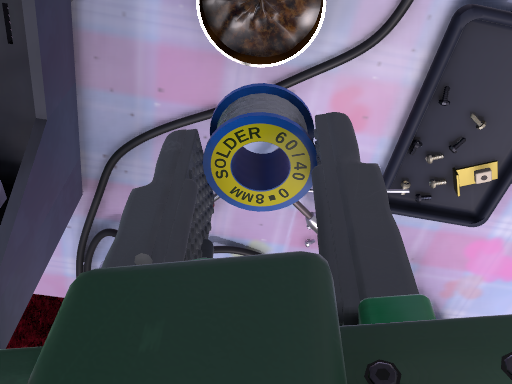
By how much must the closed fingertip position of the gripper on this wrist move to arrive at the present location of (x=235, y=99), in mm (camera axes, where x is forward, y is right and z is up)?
(3, -9, 20)

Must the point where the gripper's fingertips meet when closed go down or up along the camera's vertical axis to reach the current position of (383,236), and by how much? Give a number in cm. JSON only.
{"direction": "down", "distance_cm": 2.0}

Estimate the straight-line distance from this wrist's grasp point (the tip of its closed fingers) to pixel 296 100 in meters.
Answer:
0.022

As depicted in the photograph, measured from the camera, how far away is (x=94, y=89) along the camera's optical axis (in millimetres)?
264

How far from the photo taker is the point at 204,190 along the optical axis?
149 millimetres

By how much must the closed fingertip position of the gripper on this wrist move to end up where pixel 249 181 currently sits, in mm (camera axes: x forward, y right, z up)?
(2, -4, -7)

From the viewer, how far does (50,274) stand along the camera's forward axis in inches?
13.99

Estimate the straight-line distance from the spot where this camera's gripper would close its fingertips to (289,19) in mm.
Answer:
88

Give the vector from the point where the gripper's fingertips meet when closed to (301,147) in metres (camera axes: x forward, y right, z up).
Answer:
(-0.011, 0.012, 0.003)

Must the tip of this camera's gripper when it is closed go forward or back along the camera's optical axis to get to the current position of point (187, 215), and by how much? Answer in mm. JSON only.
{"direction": "back", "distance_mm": 39}

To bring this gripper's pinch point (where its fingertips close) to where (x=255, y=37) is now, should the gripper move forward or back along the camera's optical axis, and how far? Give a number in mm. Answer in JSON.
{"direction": "forward", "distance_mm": 63}

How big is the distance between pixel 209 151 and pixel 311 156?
3.1 cm

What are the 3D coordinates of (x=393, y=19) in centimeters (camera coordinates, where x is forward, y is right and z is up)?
(23.2, 6.5, 8.2)

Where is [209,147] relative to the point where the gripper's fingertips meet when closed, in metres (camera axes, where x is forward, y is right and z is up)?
(-0.010, -0.016, 0.003)

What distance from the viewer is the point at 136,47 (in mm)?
249

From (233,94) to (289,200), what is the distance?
3.9cm

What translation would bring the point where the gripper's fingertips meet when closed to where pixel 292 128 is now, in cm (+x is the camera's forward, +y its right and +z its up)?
(-1.4, 0.9, 0.8)

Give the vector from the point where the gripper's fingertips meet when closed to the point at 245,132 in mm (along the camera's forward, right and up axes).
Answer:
(-13, -5, 7)

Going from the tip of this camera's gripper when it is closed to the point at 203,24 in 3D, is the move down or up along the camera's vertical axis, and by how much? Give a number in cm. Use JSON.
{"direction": "up", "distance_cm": 6.1}

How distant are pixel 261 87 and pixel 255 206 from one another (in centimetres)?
3.9
